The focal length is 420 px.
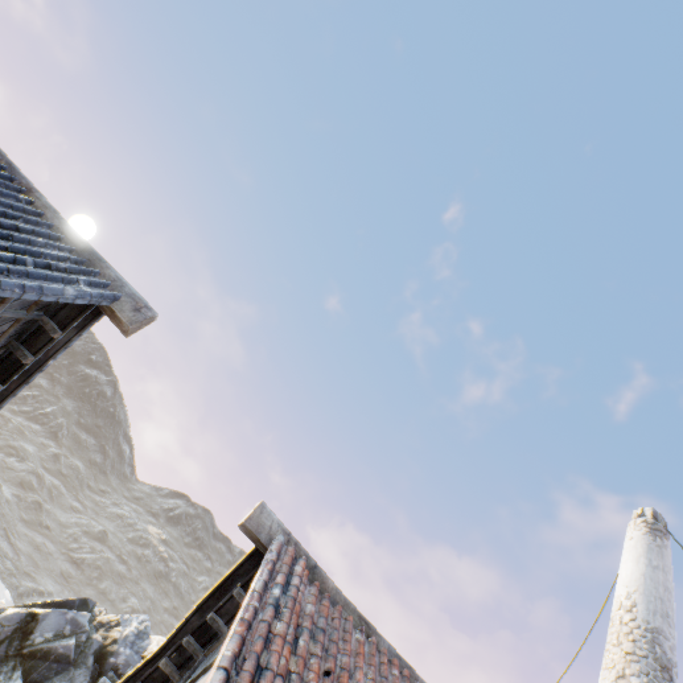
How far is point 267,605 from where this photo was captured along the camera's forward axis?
4035 mm

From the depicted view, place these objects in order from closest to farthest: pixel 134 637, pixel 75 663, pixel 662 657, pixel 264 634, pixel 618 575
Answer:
pixel 264 634 < pixel 662 657 < pixel 618 575 < pixel 75 663 < pixel 134 637

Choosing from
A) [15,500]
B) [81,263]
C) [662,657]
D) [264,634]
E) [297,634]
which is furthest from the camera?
[15,500]

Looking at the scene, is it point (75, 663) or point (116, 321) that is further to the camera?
point (75, 663)

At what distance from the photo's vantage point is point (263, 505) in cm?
525

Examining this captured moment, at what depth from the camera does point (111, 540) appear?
63921 millimetres

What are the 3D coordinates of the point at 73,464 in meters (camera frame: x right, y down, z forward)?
(-46.87, 21.42, 72.24)

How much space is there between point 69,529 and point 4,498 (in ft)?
51.3

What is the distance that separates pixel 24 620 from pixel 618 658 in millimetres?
11998

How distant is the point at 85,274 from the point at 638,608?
10.3 meters

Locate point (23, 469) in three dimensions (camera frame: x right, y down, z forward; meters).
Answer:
(-41.55, 16.70, 53.80)

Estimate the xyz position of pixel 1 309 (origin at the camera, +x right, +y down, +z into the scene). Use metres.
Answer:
(-3.41, -0.31, 4.14)

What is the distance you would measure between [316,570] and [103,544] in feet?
231

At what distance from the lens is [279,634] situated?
383 cm

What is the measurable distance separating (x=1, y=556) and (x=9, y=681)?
37435mm

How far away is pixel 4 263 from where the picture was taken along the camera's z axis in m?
3.60

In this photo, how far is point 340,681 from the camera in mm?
4128

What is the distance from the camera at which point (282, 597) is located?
432 centimetres

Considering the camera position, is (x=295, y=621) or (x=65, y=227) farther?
(x=65, y=227)

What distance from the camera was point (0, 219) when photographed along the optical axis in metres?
4.02

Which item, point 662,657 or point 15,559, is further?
point 15,559

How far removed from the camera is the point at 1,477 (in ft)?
160

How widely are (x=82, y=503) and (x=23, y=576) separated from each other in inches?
1310
